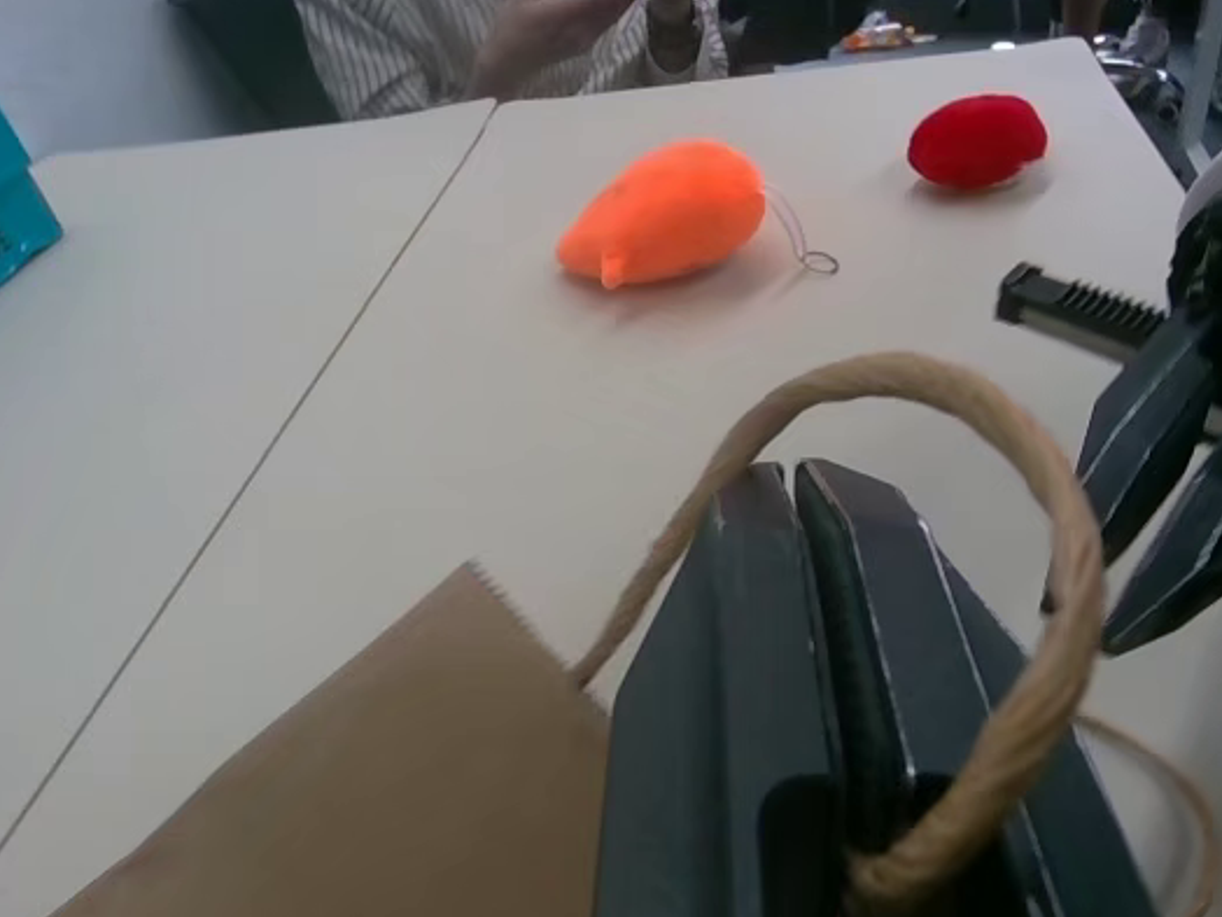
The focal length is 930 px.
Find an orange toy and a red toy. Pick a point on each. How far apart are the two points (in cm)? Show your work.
Orange toy: at (686, 201), depth ≈ 46.2 cm
Red toy: at (978, 138), depth ≈ 48.5 cm
Gap across the image ≈ 15.9 cm
Depth gap = 48.5 − 46.2 = 2.3 cm
Straight-line distance = √(gap across the image² + depth gap²) = √(15.9² + 2.3²) = 16.1 cm
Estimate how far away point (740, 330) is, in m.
0.432
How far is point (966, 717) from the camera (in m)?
0.061
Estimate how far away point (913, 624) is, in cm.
6.6
